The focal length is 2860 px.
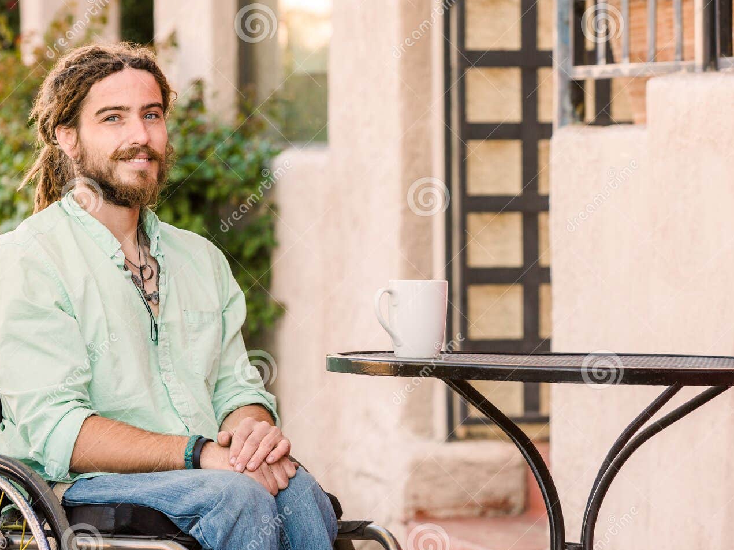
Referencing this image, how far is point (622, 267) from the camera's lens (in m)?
8.77

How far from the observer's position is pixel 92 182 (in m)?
6.24

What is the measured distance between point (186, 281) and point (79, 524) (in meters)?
0.97

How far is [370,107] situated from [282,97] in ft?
6.69

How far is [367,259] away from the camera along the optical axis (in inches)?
451

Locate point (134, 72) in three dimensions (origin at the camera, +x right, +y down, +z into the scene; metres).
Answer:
(-0.51, -0.44, 6.23)

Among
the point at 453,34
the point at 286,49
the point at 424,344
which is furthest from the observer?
the point at 286,49

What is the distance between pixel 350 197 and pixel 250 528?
6.36 m

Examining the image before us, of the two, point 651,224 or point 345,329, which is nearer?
point 651,224

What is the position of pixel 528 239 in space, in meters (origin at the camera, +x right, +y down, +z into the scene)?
(0.64, -0.14, 11.28)

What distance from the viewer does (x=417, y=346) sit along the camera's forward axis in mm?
5594

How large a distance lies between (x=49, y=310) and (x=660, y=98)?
3.16 m

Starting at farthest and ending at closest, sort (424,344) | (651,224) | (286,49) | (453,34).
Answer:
(286,49), (453,34), (651,224), (424,344)

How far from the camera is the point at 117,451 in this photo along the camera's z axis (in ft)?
18.4

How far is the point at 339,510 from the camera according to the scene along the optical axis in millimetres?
6074

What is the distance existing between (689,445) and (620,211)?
0.87 m

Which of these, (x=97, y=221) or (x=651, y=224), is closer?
(x=97, y=221)

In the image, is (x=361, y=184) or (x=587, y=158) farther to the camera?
(x=361, y=184)

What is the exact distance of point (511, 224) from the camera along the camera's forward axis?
1123cm

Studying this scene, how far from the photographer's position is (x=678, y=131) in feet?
27.1

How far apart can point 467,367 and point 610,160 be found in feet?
11.9

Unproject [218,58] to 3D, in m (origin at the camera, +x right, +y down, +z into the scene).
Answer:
(-0.73, -1.07, 14.08)

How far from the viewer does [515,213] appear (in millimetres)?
11250
